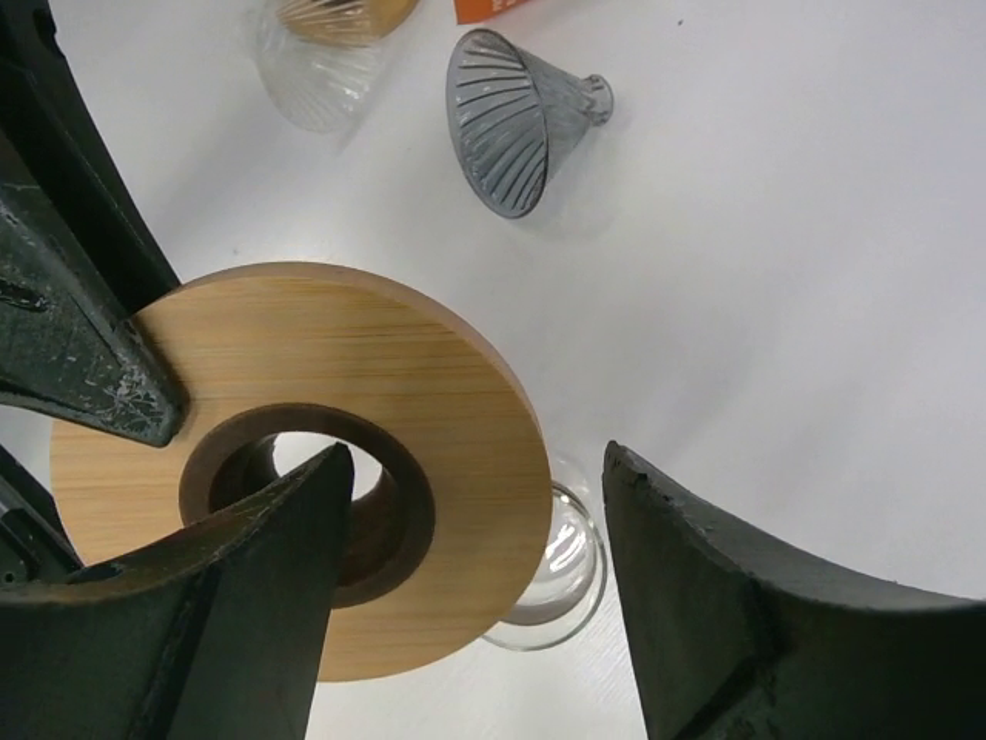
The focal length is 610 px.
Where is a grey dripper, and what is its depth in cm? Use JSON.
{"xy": [509, 116], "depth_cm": 41.4}
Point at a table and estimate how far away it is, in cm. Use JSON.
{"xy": [801, 278], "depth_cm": 38.9}
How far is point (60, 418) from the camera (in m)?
0.125
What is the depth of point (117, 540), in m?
0.147
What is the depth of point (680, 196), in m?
0.400
